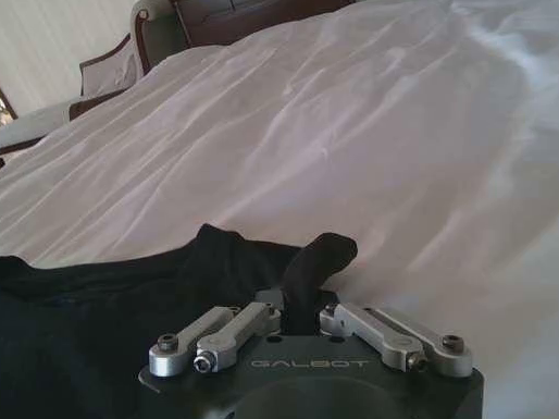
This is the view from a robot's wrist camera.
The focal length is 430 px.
Need depth of the spot at (361, 83) from the camera.
Approx. 53.5 centimeters
How much distance separates the camera from the spot at (306, 13)?
Approx. 266.9 centimeters
Is distance camera to the spot at (99, 135) smaller than 40 centimeters? (yes/no)
No
Work out how far the spot at (508, 114) is from the spot at (99, 135).
Approx. 65.5 centimeters
